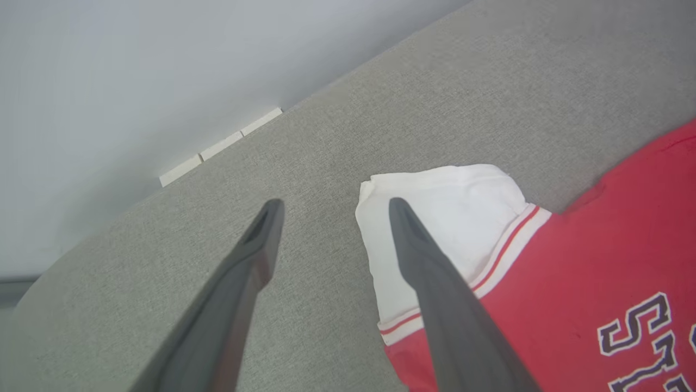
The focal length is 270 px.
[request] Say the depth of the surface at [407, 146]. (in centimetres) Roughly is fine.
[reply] 26 cm
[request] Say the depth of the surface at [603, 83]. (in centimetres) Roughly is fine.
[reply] 26 cm
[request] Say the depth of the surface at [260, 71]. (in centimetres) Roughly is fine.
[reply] 41 cm
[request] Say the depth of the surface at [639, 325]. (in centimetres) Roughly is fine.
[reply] 20 cm
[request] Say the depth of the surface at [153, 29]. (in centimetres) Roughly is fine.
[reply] 29 cm
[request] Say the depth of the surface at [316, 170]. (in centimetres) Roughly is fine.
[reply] 26 cm
